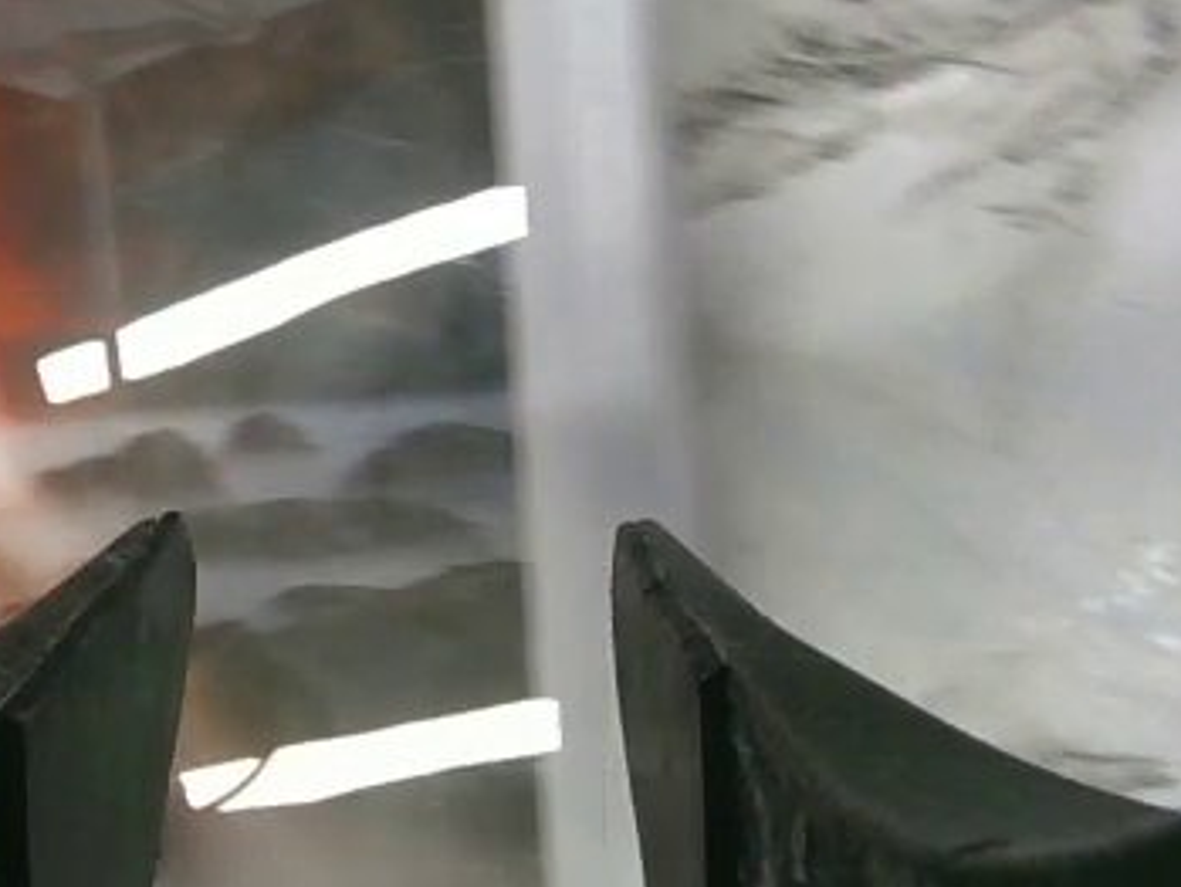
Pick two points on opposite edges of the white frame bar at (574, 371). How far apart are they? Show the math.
Actual span ≈ 2.8 cm
Endpoints: (514, 375), (683, 365)
Span in pixels = √((683 − 514)² + (375 − 365)²) = 169 px
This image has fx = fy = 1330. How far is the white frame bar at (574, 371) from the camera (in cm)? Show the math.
Depth = focal length × actual span ÷ span in pixels = 1330 × 2.8 ÷ 169 = 22.0 cm
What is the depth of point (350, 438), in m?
0.232
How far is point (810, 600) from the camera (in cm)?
21.3
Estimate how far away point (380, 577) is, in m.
0.233
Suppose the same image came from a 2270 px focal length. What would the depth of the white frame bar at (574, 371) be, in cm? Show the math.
Depth = focal length × actual span ÷ span in pixels = 2270 × 2.8 ÷ 169 = 37.6 cm
